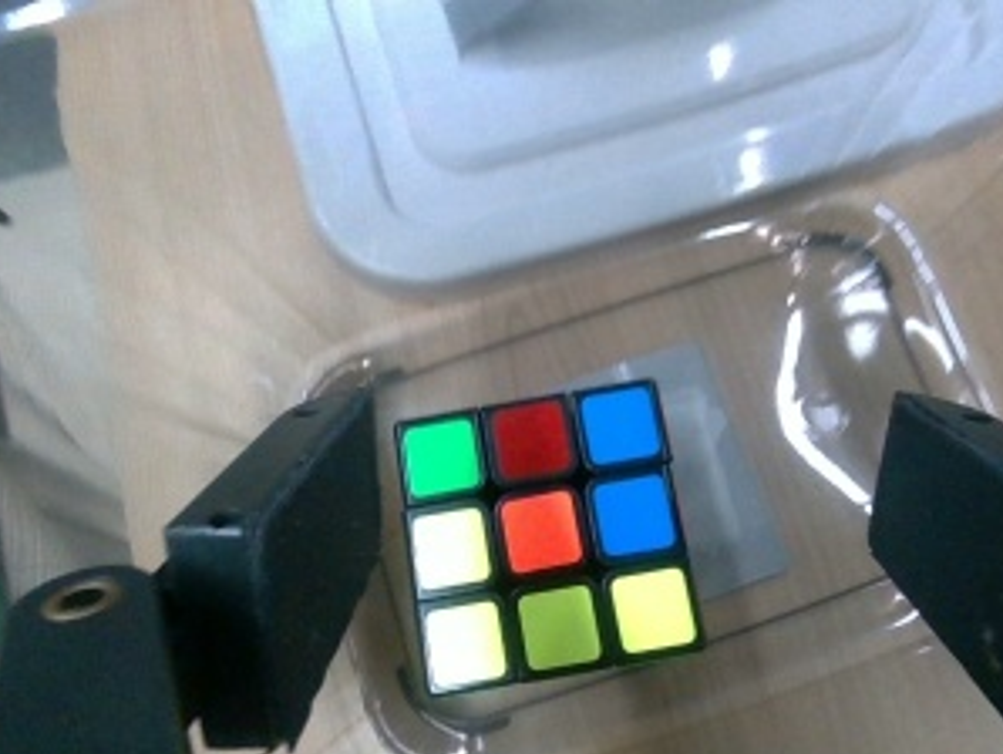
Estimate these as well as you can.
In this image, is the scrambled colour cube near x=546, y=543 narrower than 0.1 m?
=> yes
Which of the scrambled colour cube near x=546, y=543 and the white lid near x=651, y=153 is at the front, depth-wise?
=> the scrambled colour cube
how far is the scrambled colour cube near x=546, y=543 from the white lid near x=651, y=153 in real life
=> 13.8 cm
